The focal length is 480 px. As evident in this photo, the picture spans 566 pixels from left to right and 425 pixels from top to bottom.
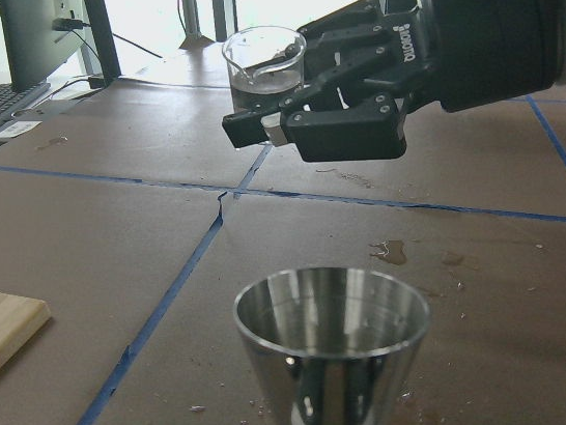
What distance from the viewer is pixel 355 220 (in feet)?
1.70

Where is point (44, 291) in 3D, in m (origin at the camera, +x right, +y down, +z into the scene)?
(-0.214, 0.071, 0.435)

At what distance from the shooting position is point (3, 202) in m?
0.58

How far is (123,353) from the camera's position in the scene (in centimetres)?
36.8

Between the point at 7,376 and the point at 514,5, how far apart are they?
399 mm

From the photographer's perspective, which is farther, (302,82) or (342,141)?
(302,82)

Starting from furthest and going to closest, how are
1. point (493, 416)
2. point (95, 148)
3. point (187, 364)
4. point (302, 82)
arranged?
point (95, 148), point (187, 364), point (493, 416), point (302, 82)

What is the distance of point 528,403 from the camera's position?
31.5 centimetres

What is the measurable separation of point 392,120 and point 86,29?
3.491ft

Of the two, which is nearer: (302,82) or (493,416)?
(302,82)

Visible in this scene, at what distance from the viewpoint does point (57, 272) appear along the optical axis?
1.508ft

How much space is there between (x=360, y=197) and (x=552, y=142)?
32.2 centimetres

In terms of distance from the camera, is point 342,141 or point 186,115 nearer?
point 342,141

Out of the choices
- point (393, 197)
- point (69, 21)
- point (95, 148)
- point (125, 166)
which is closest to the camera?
point (393, 197)

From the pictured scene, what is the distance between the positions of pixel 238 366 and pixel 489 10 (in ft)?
0.91

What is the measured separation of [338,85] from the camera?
25.9 centimetres

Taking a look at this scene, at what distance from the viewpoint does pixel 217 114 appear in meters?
0.82

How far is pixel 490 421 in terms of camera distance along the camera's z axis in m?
0.31

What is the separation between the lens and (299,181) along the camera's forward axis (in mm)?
598

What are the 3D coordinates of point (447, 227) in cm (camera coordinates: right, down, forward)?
(17.1, 1.6, 49.9)

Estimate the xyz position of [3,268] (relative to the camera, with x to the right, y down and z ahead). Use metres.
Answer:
(-0.268, 0.054, 0.466)

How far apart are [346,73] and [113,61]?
94.6 cm

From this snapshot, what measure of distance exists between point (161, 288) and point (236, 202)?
16.0 centimetres
